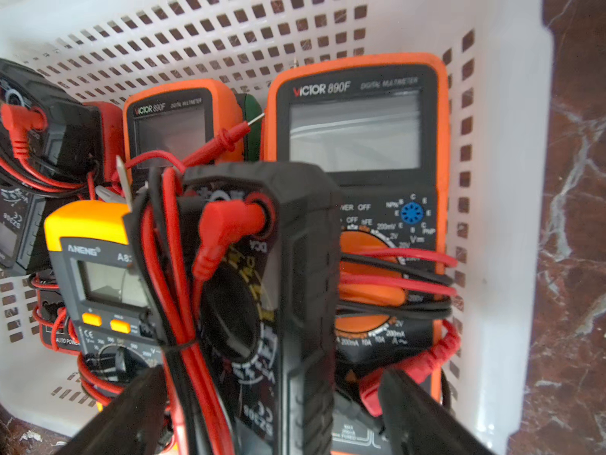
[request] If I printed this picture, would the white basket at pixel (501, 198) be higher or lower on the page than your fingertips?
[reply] higher
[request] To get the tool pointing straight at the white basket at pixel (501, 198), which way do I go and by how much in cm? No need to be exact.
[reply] 9 cm right, then 5 cm up
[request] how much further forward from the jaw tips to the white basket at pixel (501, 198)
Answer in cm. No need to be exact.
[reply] 3 cm
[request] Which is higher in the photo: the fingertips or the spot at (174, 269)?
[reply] the spot at (174, 269)
